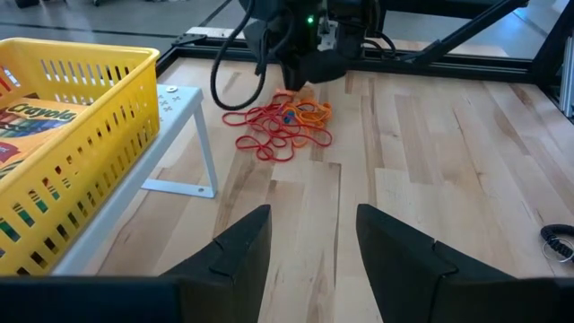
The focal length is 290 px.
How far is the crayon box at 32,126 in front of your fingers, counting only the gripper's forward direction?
Around 5.9 cm.
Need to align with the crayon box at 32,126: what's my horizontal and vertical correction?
Left 15.2 cm, up 2.1 cm.
